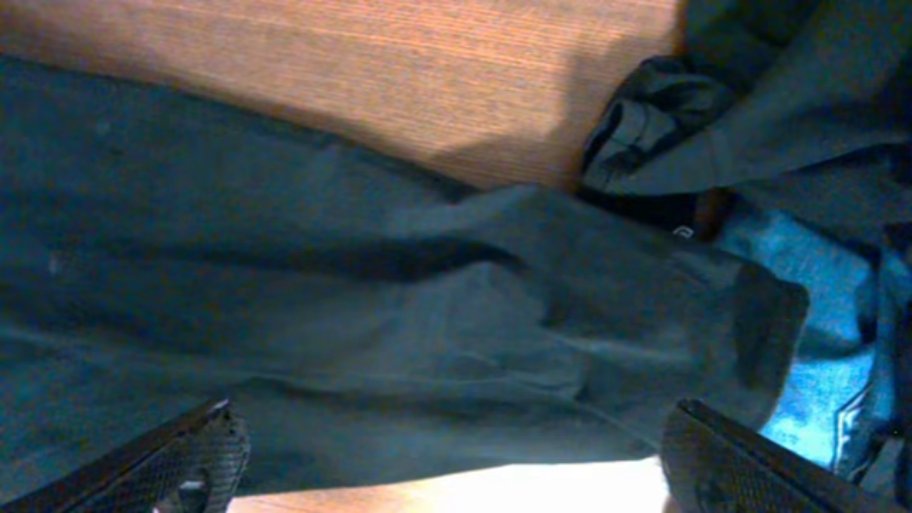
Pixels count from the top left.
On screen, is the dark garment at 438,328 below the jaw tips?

no

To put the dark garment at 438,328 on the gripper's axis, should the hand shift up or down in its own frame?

down

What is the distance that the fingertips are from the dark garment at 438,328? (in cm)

22.7 cm

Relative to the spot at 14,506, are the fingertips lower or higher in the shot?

higher

